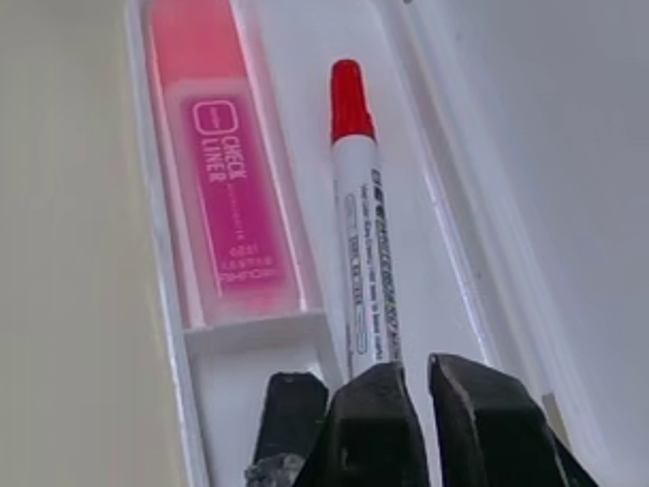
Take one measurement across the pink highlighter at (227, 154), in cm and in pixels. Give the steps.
Physical size ~ 2.6 cm
Opposite edges: (174, 167), (266, 145)
Size in pixels = sqrt((266 - 174)**2 + (167 - 145)**2) = 95 px
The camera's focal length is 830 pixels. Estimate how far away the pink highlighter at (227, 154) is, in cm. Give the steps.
Distance = focal length * physical size / size in pixels = 830 * 2.6 / 95 = 22.7 cm
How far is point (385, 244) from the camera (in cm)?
23.4
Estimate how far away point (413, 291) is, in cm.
23.0
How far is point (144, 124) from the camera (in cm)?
24.1
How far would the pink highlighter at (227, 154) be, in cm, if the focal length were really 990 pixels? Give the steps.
Distance = focal length * physical size / size in pixels = 990 * 2.6 / 95 = 27.1 cm
